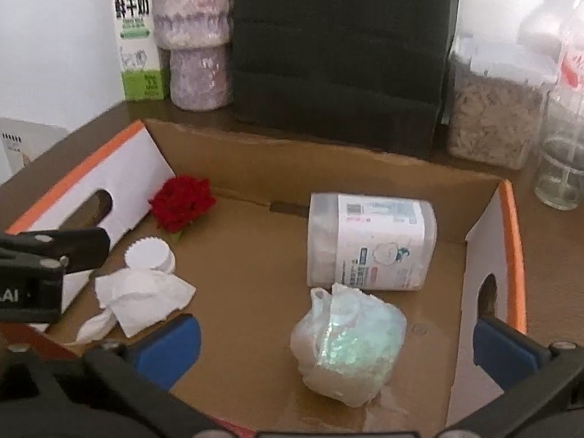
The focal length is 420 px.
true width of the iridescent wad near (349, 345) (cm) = 6
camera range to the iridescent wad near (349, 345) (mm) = 205
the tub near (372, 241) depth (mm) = 266
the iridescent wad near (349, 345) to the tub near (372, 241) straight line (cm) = 8
